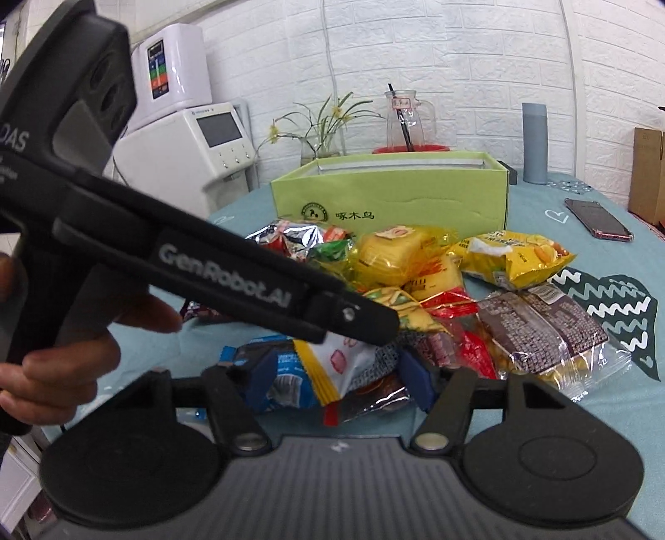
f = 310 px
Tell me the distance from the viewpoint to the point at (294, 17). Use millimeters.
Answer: The point at (294, 17) sits about 662 mm away.
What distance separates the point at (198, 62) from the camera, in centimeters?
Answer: Somewhere near 68.5 cm.
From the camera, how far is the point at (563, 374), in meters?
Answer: 0.144 m from the camera.
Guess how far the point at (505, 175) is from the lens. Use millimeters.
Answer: Somewhere near 286 mm.
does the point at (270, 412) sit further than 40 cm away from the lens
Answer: no
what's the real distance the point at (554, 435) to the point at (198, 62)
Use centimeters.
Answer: Estimated: 103.9 cm.
